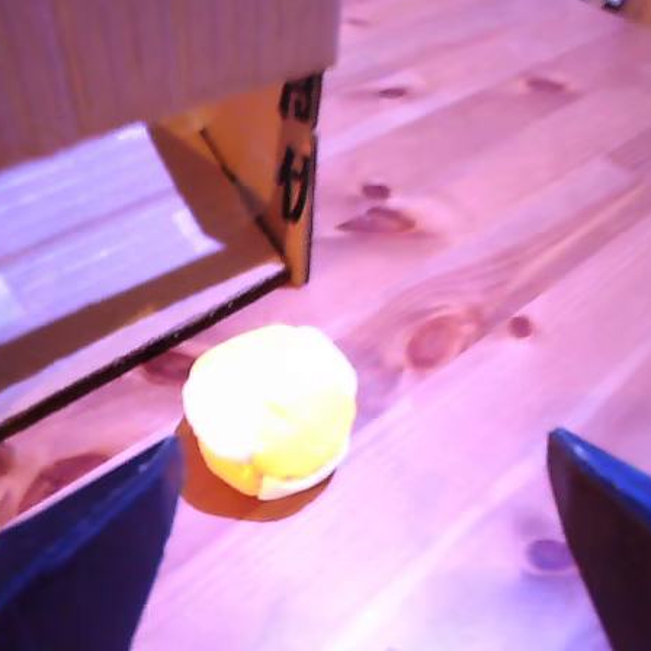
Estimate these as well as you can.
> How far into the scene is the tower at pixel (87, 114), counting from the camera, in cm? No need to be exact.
17cm
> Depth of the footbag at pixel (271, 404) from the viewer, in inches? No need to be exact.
8in
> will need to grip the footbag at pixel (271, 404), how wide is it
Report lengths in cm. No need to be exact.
6cm
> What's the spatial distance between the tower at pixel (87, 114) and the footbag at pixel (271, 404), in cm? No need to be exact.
10cm
